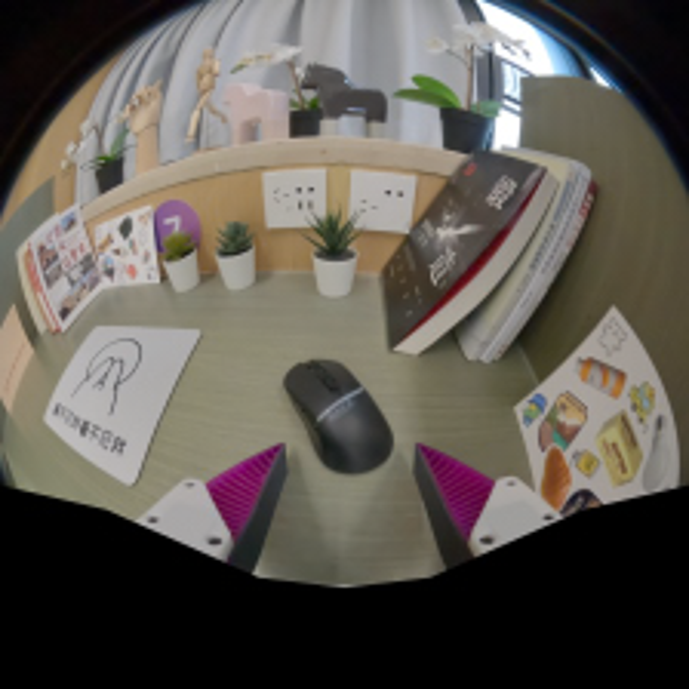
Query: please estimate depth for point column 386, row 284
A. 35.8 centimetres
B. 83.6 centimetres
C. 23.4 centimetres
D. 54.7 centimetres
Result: A
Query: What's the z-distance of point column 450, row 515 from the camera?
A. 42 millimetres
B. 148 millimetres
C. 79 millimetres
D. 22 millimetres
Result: C
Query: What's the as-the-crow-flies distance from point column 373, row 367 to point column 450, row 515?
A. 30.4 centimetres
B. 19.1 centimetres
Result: B
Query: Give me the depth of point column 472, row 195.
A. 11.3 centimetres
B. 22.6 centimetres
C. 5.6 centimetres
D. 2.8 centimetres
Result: B
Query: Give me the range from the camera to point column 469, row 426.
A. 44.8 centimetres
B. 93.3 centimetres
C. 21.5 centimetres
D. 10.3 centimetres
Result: C
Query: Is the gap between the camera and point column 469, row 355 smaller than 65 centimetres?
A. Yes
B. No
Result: A
